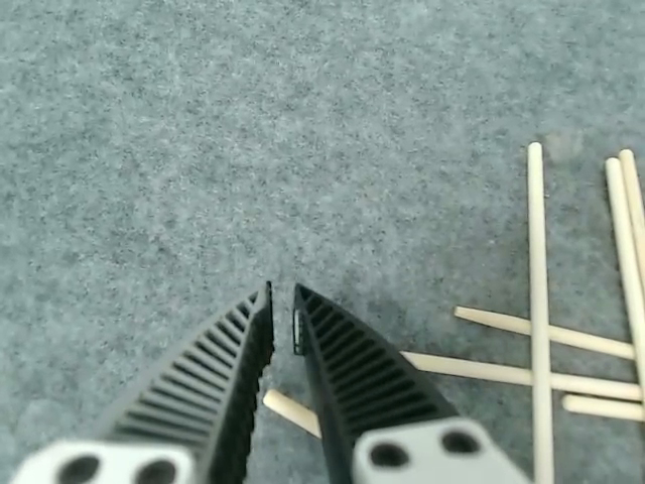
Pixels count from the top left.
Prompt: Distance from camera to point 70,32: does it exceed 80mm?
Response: Yes

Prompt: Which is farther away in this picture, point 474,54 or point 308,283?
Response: Point 474,54

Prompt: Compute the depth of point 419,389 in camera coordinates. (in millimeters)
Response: ~92mm

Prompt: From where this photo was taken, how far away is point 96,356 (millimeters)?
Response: ~161mm

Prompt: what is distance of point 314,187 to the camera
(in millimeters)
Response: ~182mm

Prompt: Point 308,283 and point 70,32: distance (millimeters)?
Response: ~159mm

